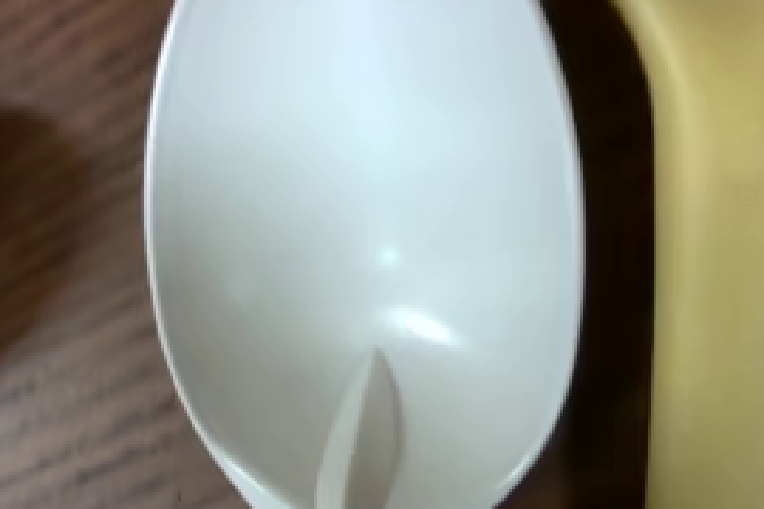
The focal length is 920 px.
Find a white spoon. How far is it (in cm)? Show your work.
Location: (369, 250)
Edges: (162, 330), (575, 330)
Span in the image = 575 - 162 = 413 px
Actual span: about 3.8 cm
Depth = focal length * actual span / span in the image = 920 * 3.8 / 413 = 8.5 cm
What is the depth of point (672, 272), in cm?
7.8
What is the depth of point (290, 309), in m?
0.09
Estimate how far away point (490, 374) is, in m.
0.09
